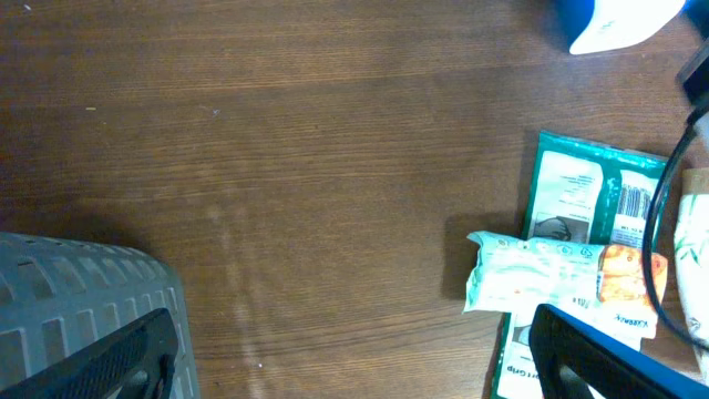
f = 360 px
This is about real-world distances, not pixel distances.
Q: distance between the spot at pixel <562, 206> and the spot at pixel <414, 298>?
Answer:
Roughly 17.1 cm
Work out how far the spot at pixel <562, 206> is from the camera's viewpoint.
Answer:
Roughly 35.2 cm
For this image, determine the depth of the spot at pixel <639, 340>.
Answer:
Roughly 34.3 cm
